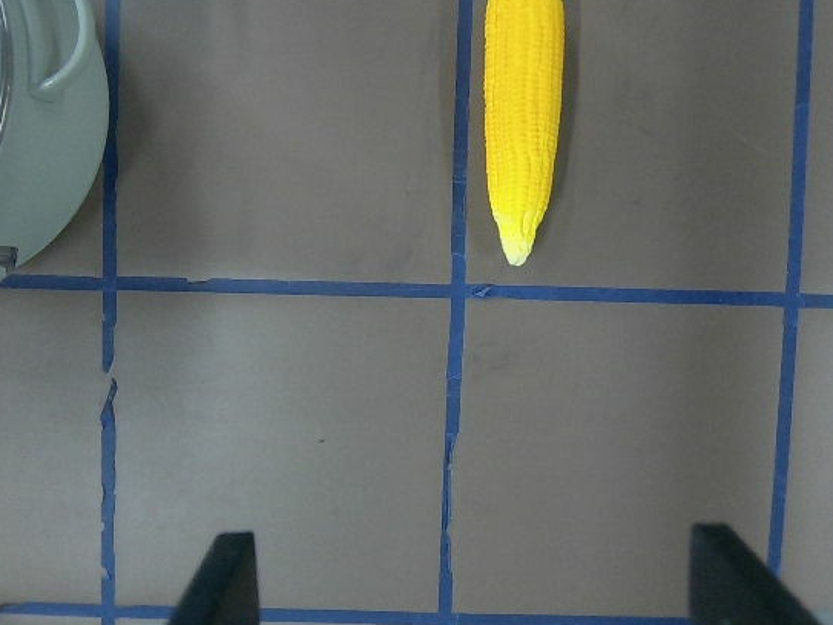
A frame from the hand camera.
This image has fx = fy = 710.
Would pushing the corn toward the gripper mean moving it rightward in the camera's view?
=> no
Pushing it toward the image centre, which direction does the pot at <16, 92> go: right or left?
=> right
